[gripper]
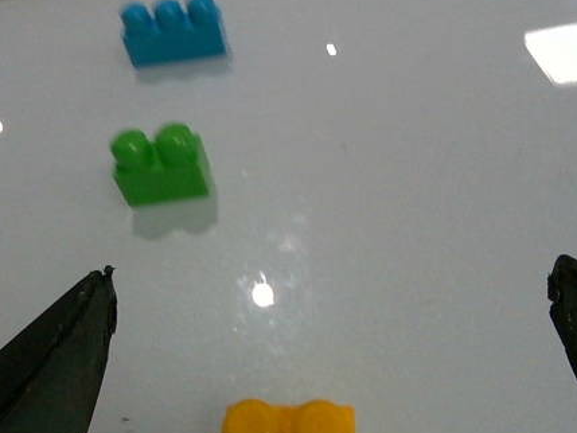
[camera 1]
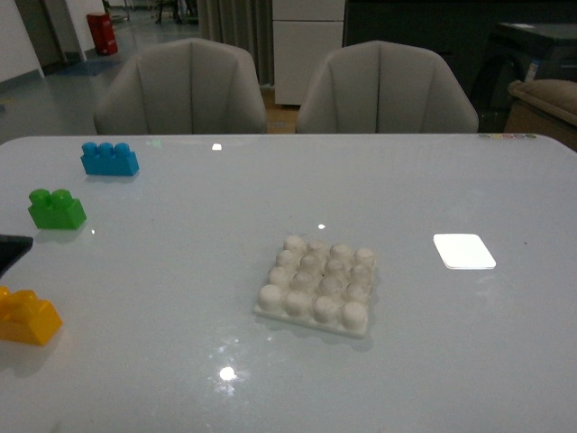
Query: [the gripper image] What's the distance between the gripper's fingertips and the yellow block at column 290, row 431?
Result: About 183 mm.
